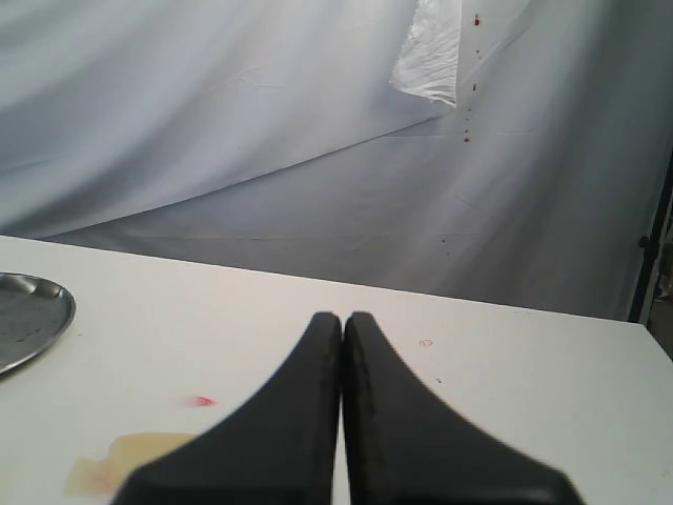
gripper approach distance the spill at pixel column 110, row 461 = 175 mm
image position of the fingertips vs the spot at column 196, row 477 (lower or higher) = higher
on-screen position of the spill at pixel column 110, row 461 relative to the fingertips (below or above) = below
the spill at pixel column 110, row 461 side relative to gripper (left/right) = left
